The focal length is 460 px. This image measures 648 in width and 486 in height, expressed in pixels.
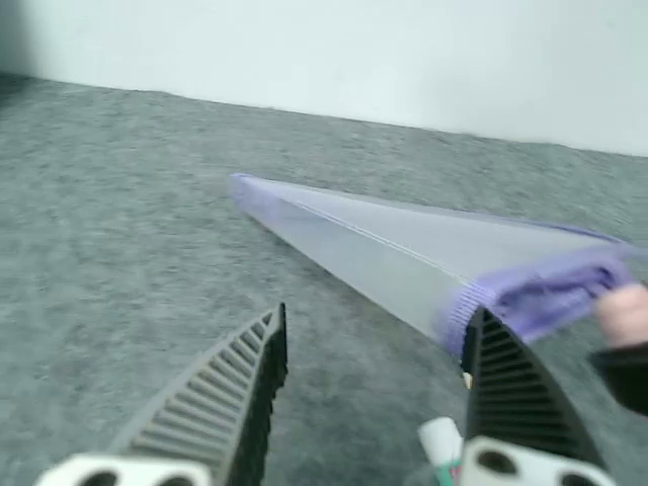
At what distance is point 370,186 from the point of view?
0.398 m

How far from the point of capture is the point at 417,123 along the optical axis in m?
0.478

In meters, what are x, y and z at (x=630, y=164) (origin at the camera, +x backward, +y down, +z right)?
(-0.513, -0.089, 0.345)

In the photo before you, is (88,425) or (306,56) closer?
(88,425)

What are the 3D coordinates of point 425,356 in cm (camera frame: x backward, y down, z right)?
(-28.6, 7.1, 6.5)

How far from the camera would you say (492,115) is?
47.6cm

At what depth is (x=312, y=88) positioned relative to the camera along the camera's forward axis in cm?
44.5

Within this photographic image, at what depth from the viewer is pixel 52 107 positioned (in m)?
0.394

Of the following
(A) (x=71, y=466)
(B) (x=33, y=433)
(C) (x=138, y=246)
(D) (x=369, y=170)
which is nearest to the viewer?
(A) (x=71, y=466)

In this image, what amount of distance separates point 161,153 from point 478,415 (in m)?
0.350

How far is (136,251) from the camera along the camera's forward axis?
11.93 inches

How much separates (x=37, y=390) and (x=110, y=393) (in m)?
0.035

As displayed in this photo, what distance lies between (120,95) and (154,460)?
41.9 cm

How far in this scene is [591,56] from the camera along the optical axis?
0.432 m

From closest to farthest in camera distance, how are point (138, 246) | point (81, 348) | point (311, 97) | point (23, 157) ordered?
point (81, 348)
point (138, 246)
point (23, 157)
point (311, 97)

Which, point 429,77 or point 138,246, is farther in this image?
point 429,77

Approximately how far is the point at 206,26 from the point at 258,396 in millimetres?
384

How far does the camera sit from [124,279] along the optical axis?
0.285 m

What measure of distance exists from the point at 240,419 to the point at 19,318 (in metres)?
0.229

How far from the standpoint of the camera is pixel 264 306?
0.291m

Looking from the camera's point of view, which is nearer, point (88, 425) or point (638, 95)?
point (88, 425)

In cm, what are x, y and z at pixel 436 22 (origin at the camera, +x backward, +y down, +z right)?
(-40.7, -19.6, 10.2)
